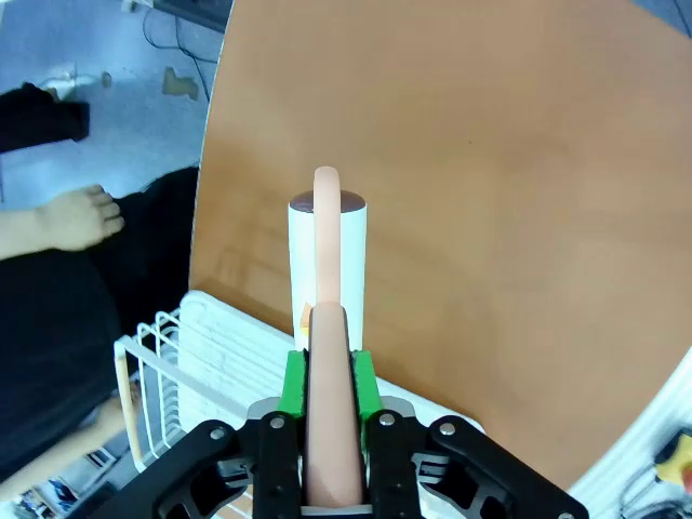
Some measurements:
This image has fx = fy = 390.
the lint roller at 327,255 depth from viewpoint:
180 mm
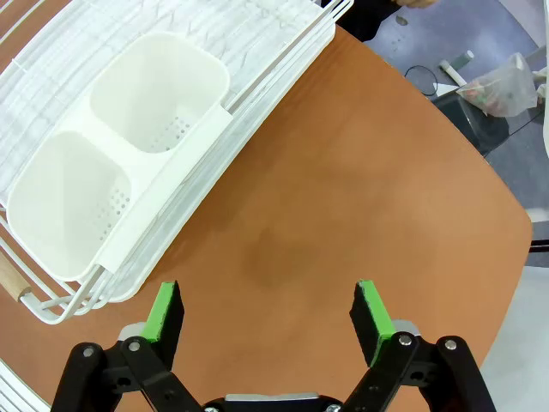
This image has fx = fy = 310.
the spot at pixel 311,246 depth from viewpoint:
321 mm
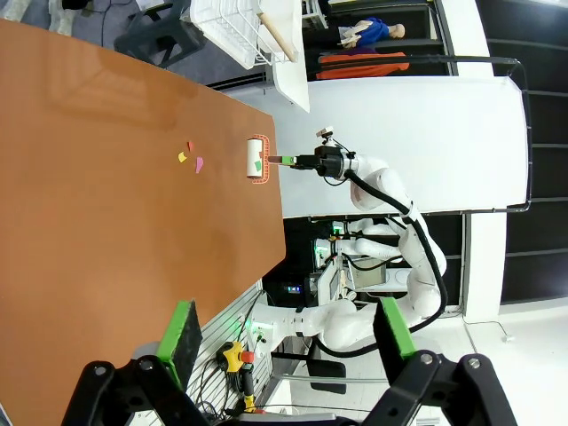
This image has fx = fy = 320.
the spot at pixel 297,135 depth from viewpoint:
1878 mm
